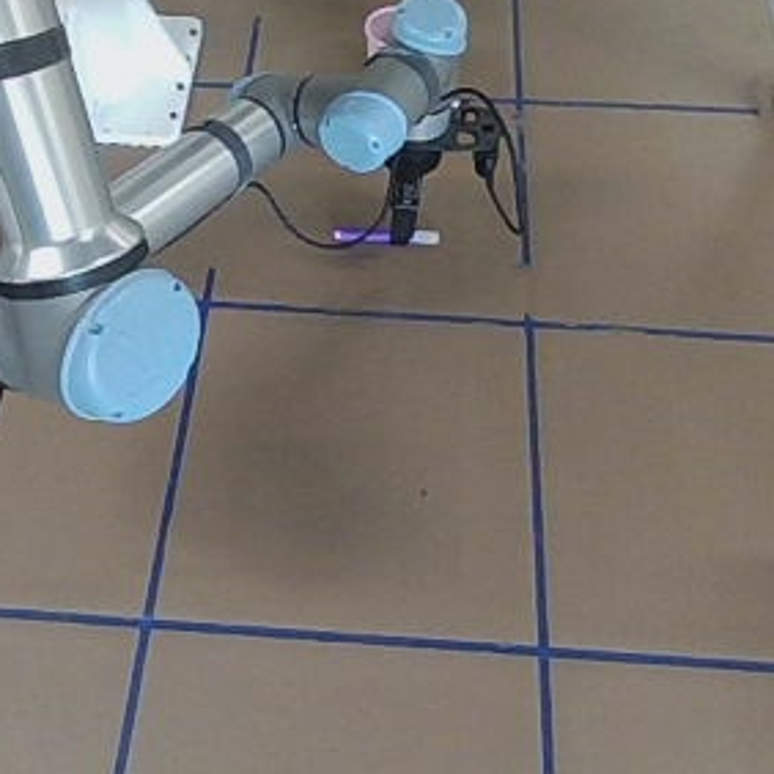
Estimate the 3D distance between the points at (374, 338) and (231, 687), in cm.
44.1
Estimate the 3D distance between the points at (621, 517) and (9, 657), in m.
0.648
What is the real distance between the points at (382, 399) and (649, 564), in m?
0.341
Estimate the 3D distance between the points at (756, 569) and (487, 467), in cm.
29.6
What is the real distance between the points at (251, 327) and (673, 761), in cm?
65.2
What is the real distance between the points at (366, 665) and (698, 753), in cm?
32.2
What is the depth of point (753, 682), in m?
0.991
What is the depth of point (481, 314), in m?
1.250
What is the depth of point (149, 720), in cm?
97.2
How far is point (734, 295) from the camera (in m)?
1.268
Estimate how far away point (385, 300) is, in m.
1.262
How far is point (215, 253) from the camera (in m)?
1.300
